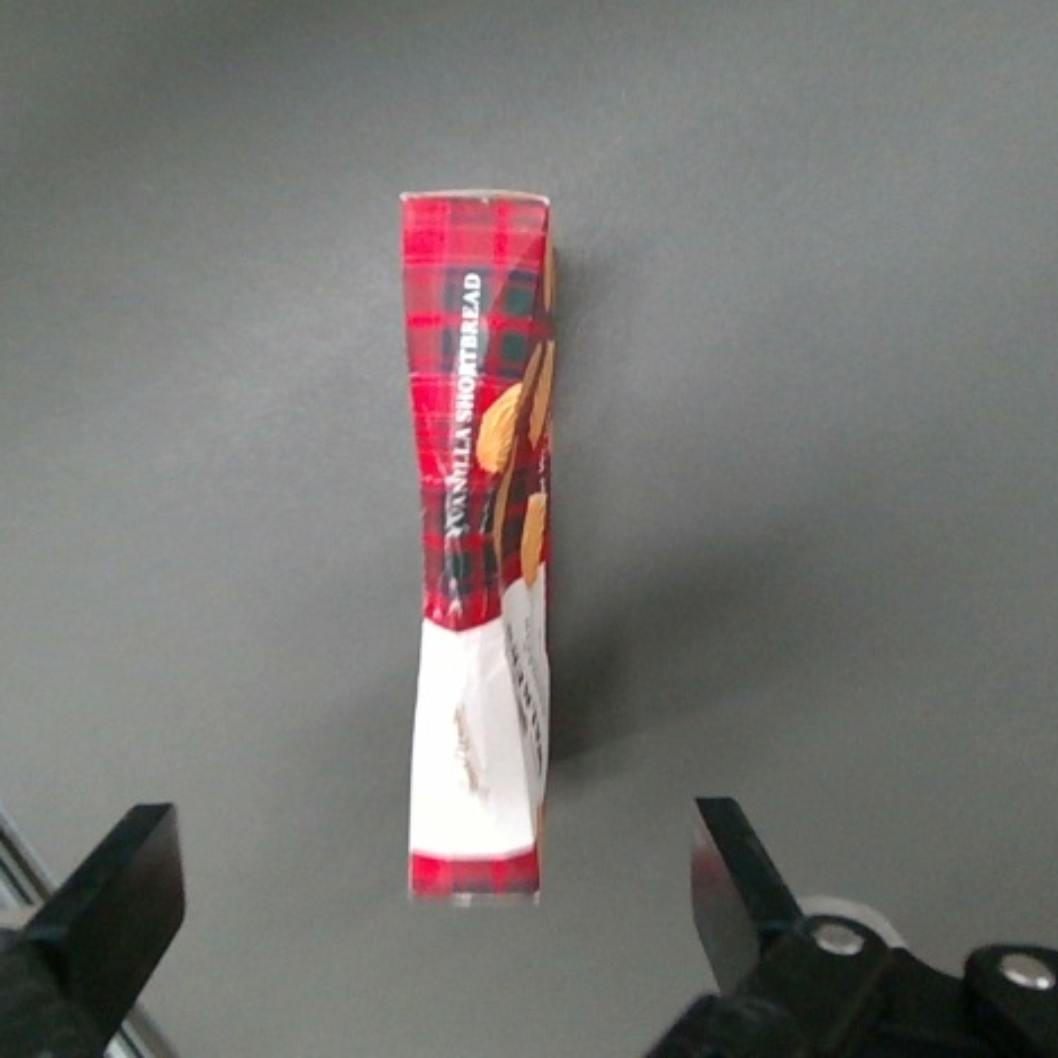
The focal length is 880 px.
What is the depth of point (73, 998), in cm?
11.1
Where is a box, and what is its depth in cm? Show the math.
Position in the image: (483, 538)
Edges: (477, 192), (485, 893)
Apparent size = √((485 − 477)² + (893 − 192)²) = 701 px
Physical size ≈ 20.8 cm
Depth = focal length × physical size / apparent size = 880 × 20.8 / 701 = 26.1 cm
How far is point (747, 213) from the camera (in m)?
0.330
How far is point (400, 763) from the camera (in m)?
0.369
